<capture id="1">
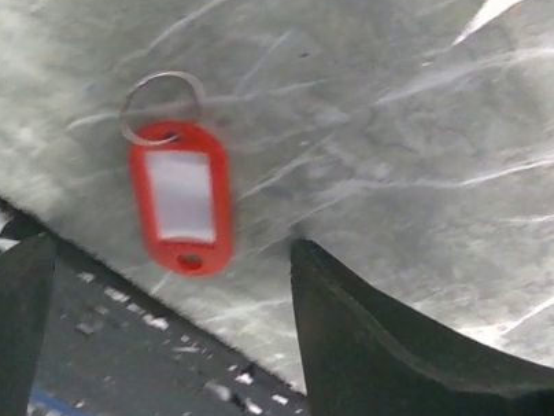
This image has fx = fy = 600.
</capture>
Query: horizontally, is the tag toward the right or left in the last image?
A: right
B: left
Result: B
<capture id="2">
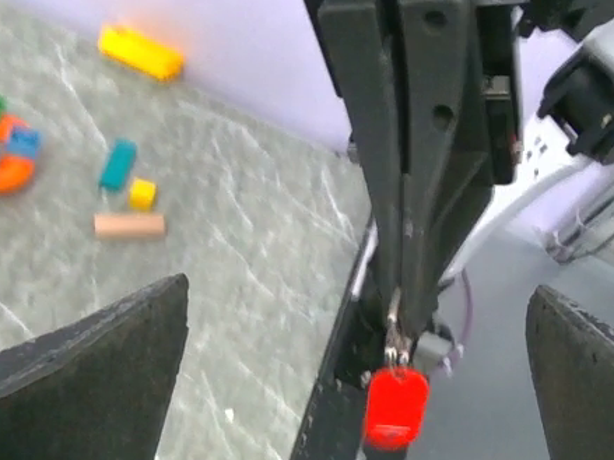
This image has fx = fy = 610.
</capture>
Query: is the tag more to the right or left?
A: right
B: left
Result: A
